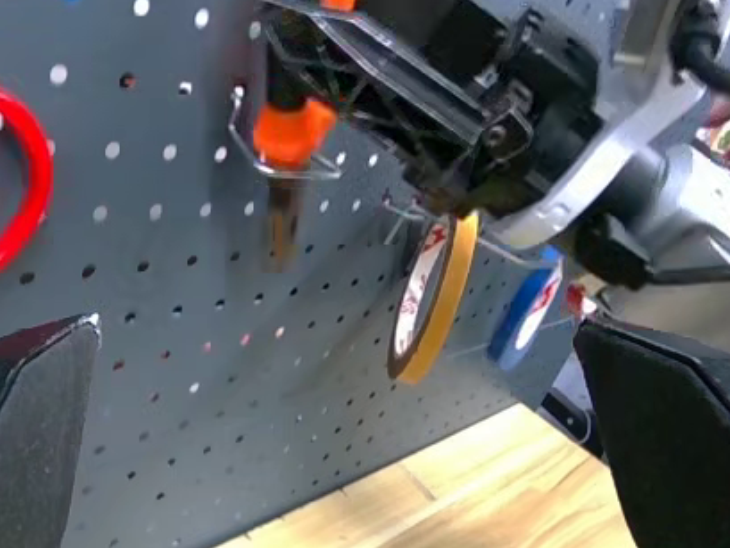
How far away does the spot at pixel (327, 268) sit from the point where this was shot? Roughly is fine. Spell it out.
three hundred sixty-seven millimetres
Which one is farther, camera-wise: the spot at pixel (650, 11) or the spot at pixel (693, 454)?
the spot at pixel (650, 11)
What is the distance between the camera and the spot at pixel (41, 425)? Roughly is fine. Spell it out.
seventy-nine millimetres
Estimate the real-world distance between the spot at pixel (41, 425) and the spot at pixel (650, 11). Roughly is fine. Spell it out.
one hundred eighty-three millimetres
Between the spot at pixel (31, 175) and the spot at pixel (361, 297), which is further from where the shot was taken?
the spot at pixel (361, 297)
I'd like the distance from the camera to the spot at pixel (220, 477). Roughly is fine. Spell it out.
three hundred ninety-two millimetres
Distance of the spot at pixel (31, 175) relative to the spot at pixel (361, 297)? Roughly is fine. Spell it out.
two hundred twenty-five millimetres
